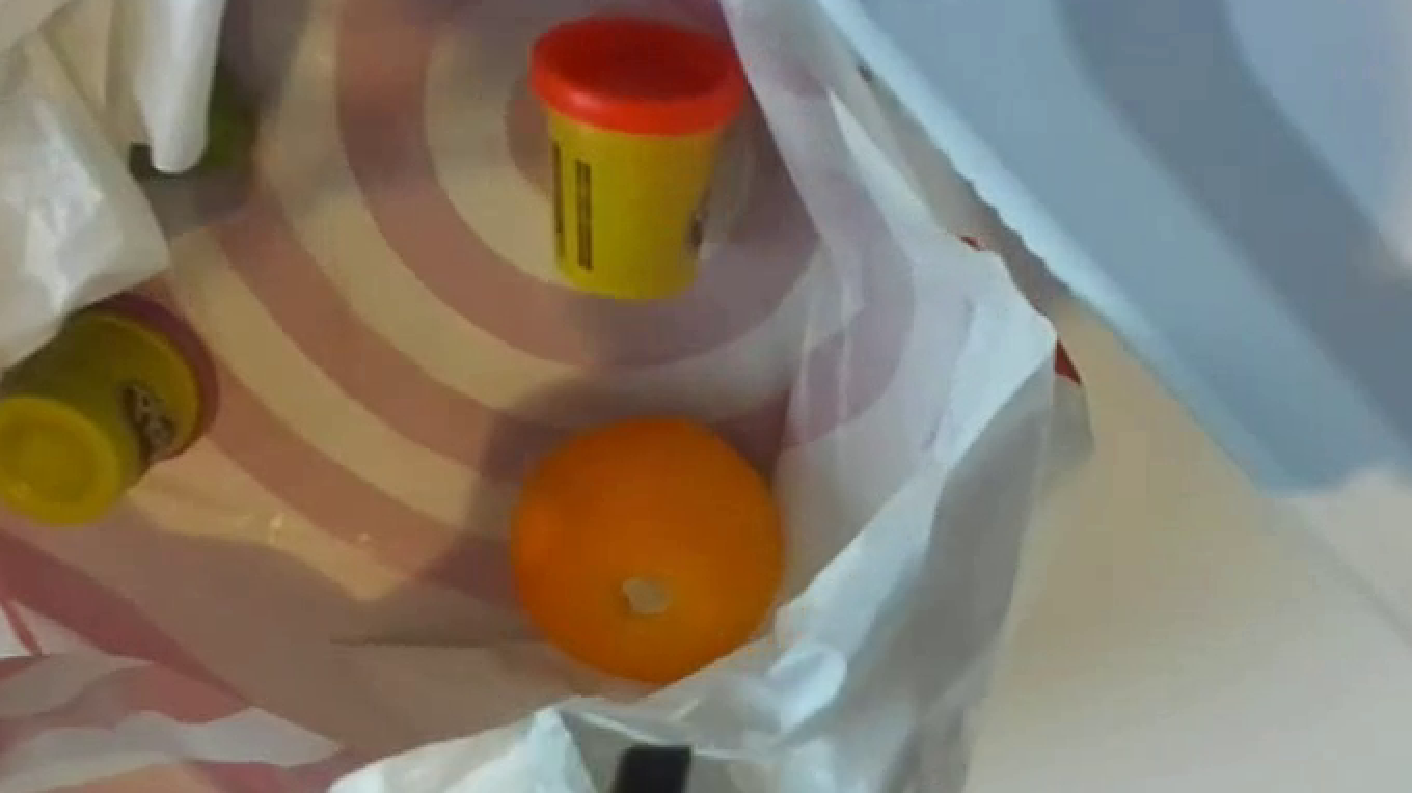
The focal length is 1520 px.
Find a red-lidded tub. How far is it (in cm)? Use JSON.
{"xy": [634, 196], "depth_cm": 36.7}
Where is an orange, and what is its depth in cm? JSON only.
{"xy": [646, 538], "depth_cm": 41.2}
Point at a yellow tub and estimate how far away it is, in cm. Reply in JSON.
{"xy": [75, 424], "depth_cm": 38.9}
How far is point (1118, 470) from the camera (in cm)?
42.5
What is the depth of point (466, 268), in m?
0.425
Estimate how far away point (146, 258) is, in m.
0.335
